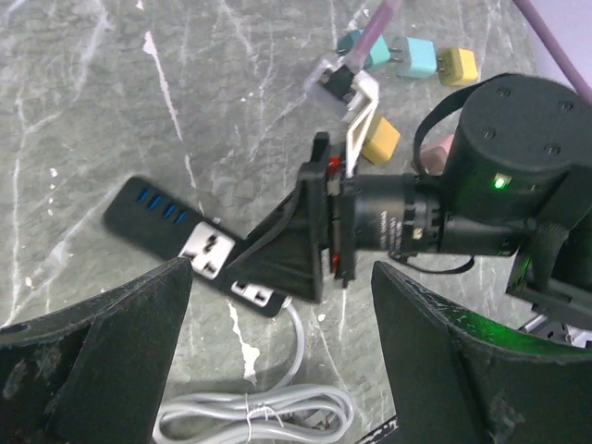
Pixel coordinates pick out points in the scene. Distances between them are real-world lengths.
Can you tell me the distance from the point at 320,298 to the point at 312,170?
97 mm

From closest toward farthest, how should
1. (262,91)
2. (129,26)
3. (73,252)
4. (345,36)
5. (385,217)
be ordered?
(385,217) → (73,252) → (129,26) → (262,91) → (345,36)

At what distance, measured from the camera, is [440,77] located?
1.566 ft

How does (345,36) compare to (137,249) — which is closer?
(137,249)

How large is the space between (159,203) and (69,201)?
6.8 centimetres

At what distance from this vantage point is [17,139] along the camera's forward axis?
0.867ft

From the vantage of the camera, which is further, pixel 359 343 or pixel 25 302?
pixel 359 343

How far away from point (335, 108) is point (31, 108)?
0.751 ft

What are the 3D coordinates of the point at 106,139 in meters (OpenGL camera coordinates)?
(-0.153, 0.069, -0.291)

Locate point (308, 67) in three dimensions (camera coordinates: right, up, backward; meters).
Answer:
(0.014, 0.168, -0.386)

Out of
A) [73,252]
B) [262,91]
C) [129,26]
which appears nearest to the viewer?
[73,252]

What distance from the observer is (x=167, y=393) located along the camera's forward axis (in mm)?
292

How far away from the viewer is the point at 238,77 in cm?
34.8

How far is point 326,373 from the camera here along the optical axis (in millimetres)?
358

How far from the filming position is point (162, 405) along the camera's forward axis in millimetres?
290

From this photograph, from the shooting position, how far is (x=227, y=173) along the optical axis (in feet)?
1.095

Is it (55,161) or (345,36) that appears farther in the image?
(345,36)

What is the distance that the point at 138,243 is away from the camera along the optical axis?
277 mm

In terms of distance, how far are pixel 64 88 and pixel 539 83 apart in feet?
1.054

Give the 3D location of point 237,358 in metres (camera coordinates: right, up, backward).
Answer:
(-0.051, -0.119, -0.321)

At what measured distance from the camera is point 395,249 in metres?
0.248

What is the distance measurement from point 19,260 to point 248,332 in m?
0.185

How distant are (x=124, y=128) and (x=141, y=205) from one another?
0.072 metres
